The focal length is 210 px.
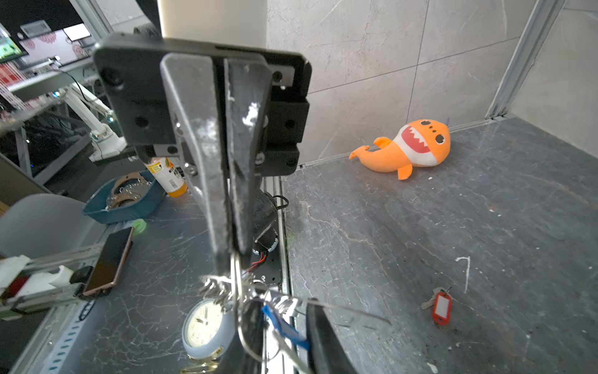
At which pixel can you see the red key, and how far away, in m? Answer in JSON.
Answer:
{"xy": [441, 308], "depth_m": 0.339}

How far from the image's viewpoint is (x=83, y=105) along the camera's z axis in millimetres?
921

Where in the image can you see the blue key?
(285, 326)

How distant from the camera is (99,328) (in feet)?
1.458

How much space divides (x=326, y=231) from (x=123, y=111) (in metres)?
0.443

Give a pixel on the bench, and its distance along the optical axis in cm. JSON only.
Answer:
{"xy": [420, 242], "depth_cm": 42.0}

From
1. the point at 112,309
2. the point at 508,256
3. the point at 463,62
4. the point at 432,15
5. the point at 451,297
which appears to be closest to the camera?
the point at 451,297

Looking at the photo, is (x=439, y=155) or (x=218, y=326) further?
(x=439, y=155)

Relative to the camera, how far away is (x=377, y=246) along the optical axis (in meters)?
0.435

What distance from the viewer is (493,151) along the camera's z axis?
541mm

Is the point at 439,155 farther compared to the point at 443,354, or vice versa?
the point at 439,155

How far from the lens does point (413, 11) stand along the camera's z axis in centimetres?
50.7

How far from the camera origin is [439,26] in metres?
0.531

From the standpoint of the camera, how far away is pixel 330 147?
2.371 ft

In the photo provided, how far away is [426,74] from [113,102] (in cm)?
74.8

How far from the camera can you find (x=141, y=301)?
1.529 ft

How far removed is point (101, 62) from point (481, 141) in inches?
30.90

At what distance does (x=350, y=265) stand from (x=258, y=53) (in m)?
0.403

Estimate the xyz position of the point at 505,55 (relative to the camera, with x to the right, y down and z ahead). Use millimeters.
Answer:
(612, -343, 584)

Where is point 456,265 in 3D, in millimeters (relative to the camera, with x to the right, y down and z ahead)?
(310, 132, 378)
